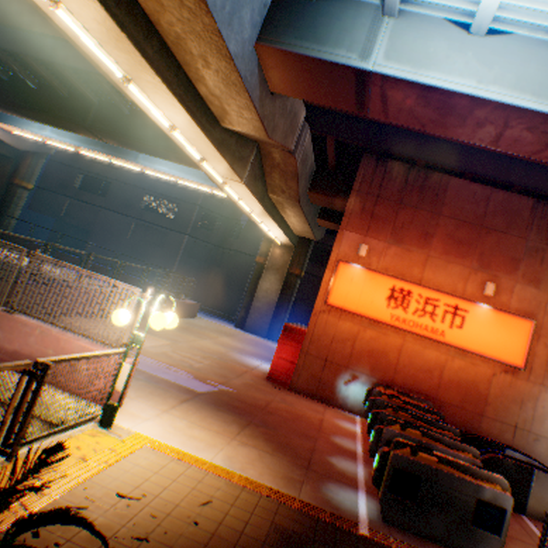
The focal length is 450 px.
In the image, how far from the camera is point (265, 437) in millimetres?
9859

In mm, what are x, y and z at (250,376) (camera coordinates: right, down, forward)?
(-754, 3378, 15688)

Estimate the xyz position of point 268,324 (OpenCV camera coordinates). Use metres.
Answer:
(-0.28, 3.14, 29.64)

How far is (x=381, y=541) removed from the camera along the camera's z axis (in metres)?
6.83

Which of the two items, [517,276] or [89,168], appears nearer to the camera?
[517,276]

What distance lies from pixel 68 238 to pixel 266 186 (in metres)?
38.5

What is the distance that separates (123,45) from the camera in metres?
7.90

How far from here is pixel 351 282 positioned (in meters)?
15.6

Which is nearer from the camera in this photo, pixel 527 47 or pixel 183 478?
pixel 183 478

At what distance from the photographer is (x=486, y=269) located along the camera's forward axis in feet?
49.3

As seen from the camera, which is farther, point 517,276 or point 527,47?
point 517,276

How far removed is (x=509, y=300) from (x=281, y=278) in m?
16.7

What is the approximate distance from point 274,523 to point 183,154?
58.6 feet

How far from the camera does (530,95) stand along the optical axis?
7954mm

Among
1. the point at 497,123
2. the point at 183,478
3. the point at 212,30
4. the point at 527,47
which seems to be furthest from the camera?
the point at 497,123

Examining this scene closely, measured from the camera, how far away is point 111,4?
6.90 m

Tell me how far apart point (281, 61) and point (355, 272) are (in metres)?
8.16

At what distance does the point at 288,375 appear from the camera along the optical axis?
52.6ft

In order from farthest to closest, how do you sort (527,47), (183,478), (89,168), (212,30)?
1. (89,168)
2. (527,47)
3. (212,30)
4. (183,478)

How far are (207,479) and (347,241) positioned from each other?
412 inches

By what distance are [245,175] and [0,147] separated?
25452mm

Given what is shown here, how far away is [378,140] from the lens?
53.0 ft

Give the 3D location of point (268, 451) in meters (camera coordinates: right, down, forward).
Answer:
(-0.07, 3.35, 9.07)
